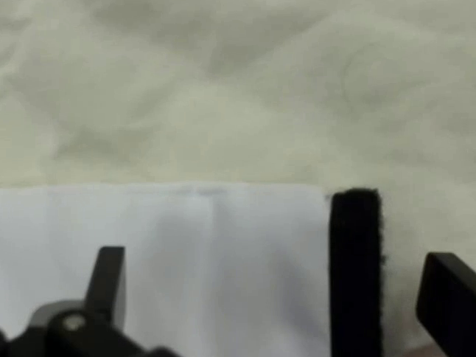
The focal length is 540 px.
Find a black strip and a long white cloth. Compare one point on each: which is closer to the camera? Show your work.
Black strip: at (357, 290), depth ≈ 16.3 cm
Long white cloth: at (15, 265), depth ≈ 20.1 cm
Comparison: 16.3 < 20.1
Answer: black strip
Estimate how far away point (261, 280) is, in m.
0.178
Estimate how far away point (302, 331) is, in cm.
17.6
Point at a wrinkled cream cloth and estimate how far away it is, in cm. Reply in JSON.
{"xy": [177, 80], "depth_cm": 18.5}
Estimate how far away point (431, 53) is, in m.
0.162
